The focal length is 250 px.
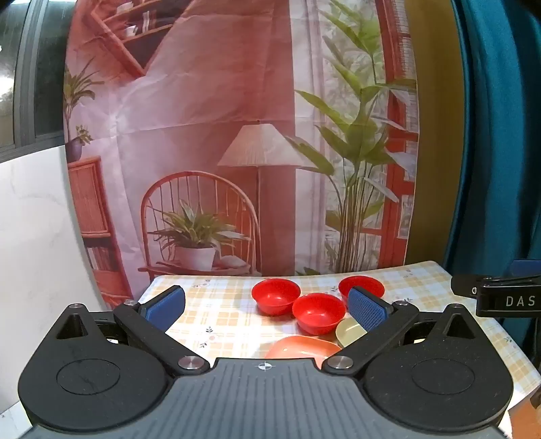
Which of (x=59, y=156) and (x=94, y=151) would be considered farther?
(x=59, y=156)

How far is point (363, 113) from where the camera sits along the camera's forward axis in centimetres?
65.4

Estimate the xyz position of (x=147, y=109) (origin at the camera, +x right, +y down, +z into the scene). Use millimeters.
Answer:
(-377, -380, 684)

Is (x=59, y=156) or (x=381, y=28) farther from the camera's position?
(x=59, y=156)

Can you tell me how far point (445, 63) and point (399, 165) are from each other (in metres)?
0.48

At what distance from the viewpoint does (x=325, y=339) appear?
0.51 meters

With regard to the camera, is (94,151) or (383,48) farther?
(94,151)

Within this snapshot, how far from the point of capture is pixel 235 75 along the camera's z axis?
63.9 centimetres

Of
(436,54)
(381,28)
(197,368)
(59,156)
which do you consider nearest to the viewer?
(197,368)

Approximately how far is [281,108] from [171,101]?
341mm

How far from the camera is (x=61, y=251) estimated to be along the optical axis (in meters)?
0.88

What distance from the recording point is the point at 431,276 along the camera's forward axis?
0.68 m

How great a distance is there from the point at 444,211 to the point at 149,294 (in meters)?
1.08

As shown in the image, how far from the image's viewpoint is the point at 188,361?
2.37 inches

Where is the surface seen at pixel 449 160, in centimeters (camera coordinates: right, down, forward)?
(68.2, -25.0, 73.0)

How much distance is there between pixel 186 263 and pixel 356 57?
888mm

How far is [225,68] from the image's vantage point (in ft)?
2.07

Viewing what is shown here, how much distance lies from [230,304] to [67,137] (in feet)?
2.88

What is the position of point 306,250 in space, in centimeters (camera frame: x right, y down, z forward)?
(13.7, 7.3, 83.1)

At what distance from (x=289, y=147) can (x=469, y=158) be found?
0.68m

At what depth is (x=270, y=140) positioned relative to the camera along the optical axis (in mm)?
705

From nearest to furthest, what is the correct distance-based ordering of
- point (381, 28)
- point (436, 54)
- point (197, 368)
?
point (197, 368), point (381, 28), point (436, 54)

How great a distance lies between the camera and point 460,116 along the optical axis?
66.1 cm
